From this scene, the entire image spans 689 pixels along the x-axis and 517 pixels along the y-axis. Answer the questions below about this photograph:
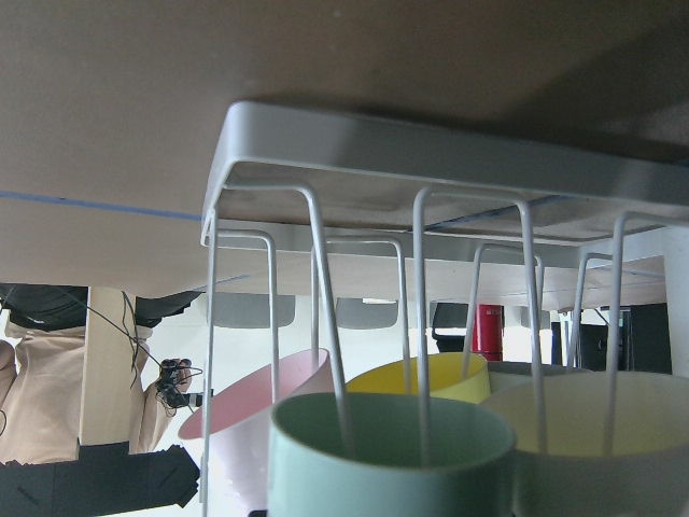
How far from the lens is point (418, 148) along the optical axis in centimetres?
13.2

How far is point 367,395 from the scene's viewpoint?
0.553ft

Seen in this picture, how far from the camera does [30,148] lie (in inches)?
5.91

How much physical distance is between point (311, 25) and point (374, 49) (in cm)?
1.4

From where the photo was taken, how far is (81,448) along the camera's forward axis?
1082 mm

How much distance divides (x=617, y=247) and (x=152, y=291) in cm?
53.0

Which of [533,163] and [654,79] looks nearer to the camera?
[654,79]

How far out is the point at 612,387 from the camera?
0.577 ft

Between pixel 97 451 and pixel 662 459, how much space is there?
1.209 meters

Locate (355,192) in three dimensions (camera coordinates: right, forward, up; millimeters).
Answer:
(4, 197, 27)

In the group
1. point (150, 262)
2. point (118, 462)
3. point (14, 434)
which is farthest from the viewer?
point (14, 434)

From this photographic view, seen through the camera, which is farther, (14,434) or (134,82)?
(14,434)

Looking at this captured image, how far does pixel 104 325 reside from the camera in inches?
45.21

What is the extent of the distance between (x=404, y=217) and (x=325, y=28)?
0.153 metres

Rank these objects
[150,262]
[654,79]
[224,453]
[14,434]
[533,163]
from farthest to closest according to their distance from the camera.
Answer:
[14,434]
[150,262]
[224,453]
[533,163]
[654,79]

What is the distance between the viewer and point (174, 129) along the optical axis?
138mm

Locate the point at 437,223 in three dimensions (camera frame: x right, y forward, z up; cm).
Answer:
(4.7, 25.4, 1.9)

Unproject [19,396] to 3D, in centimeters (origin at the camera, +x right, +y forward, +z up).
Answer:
(-91.5, 140.4, -38.1)

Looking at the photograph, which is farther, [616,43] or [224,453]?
[224,453]

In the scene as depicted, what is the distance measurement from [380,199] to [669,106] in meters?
0.109

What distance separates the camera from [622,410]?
0.561ft

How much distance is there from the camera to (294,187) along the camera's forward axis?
147mm
